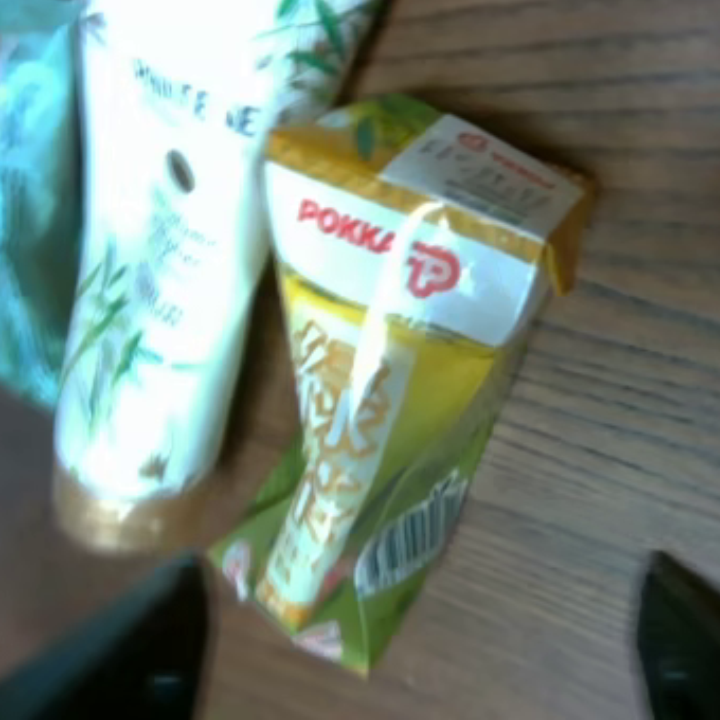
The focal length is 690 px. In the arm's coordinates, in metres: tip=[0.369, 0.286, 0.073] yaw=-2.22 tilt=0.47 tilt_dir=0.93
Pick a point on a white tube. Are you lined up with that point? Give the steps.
White tube: pixel (221, 39)
Going straight down, the gripper lands at: (578, 356)
Gap right in the image: about -0.070 m
Gap up in the image: about 0.067 m
Image right, in the arm's axes = (cos(yaw), sin(yaw)) = (cos(-2.22), sin(-2.22)) = (-0.605, -0.797)
Image up, in the arm's axes = (-sin(yaw), cos(yaw)) = (0.797, -0.605)
Move = gap right * image right + gap up * image up = -0.070 * (-0.605, -0.797) + 0.067 * (0.797, -0.605) = (0.096, 0.015) m
New position = tip + move = (0.369, 0.286) + (0.096, 0.015) = (0.465, 0.301) m
Distance to move = sqrt(0.096^2 + 0.015^2) = 0.097 m
Lined up (within 0.02 m)? 0.097 >= 0.02, so no
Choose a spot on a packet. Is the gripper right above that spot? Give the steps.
Packet: pixel (422, 221)
Going straight down, the gripper lands at: (578, 356)
Gap right in the image: about -0.016 m
Gap up in the image: about 0.042 m
Image right, in the arm's axes = (cos(yaw), sin(yaw)) = (cos(-2.22), sin(-2.22)) = (-0.605, -0.797)
Image up, in the arm's axes = (-sin(yaw), cos(yaw)) = (0.797, -0.605)
Move = gap right * image right + gap up * image up = -0.016 * (-0.605, -0.797) + 0.042 * (0.797, -0.605) = (0.043, -0.013) m
New position = tip + move = (0.369, 0.286) + (0.043, -0.013) = (0.412, 0.273) m
Distance to move = sqrt(0.043^2 + (-0.013)^2) = 0.045 m
Lined up (within 0.02 m)? 0.045 >= 0.02, so no
